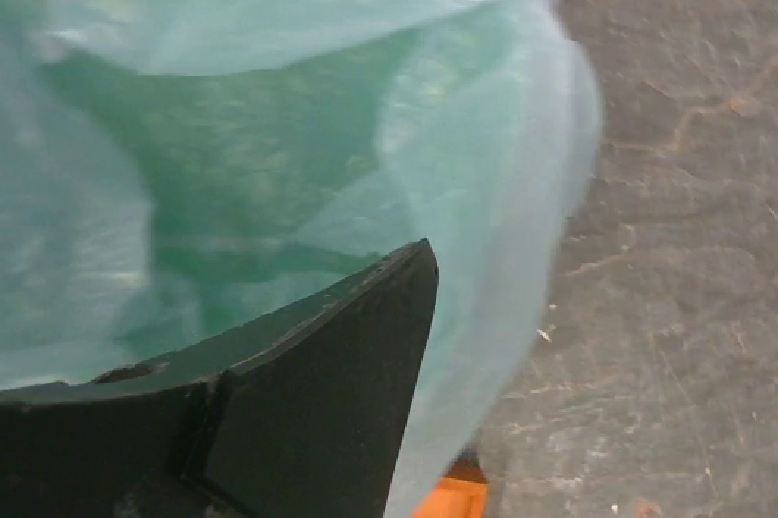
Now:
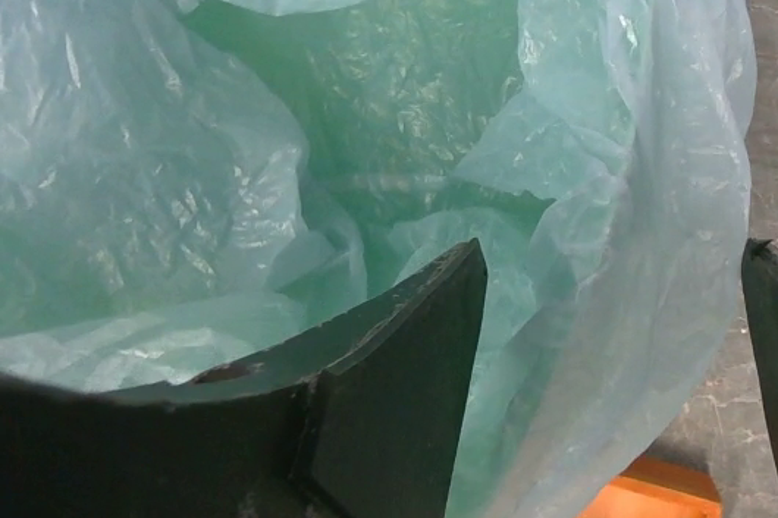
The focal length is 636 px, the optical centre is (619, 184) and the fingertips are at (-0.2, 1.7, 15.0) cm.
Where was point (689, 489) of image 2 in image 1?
[461, 477]
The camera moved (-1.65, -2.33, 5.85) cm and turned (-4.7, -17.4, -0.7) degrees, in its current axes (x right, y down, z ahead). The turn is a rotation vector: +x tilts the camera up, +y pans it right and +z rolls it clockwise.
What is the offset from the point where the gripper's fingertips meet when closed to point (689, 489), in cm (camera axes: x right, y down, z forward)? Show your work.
Match in image 1: (461, 477)
Lens distortion: small
Without the rotation = (461, 477) rotated by (4.7, 17.4, 0.7) degrees = (656, 408)
Parallax in y = 408 − 489 = -81 px
Pixels from centre = 408 − 184 = 224 px
Depth = (focal length × move down − pixels from centre × move ahead) / parallax = (636 × (-2.33) − 224 × 5.85) / (-81) = (-1481.88 − 1310.4) / (-81) = -2792.28 / (-81) = 34.5 cm
Right of the camera = (x − centre x) × depth / focal length = (689 − 619) × 34.5 / 636 = 3.8 cm
Down from the camera = (y − centre y) × depth / focal length = (489 − 184) × 34.5 / 636 = 16.5 cm
From the fingertips = (right, down, depth) − fingertips = (3.8, 16.5, 34.5) − (-0.2, 1.7, 15.0) = (4.0, 14.8, 19.5) cm
Between the fingers? no
